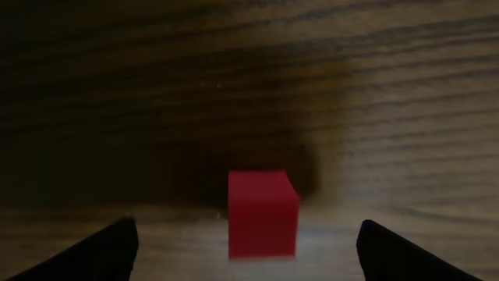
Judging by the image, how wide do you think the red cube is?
25 millimeters

